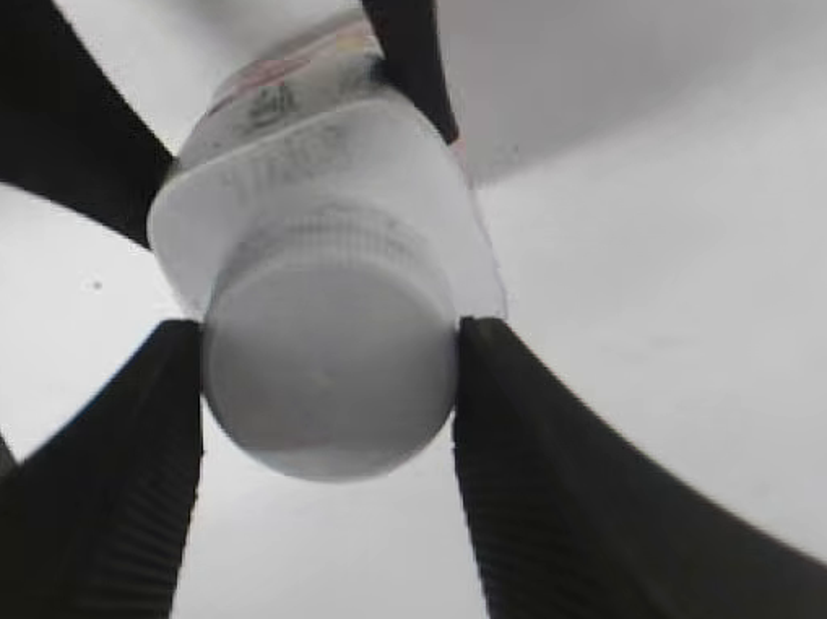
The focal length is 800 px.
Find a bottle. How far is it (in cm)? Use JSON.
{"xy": [316, 233], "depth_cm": 11.3}
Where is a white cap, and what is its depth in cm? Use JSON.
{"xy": [330, 343], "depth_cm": 10.8}
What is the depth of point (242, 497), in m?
0.28
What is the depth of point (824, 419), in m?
0.26
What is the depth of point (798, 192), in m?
0.24
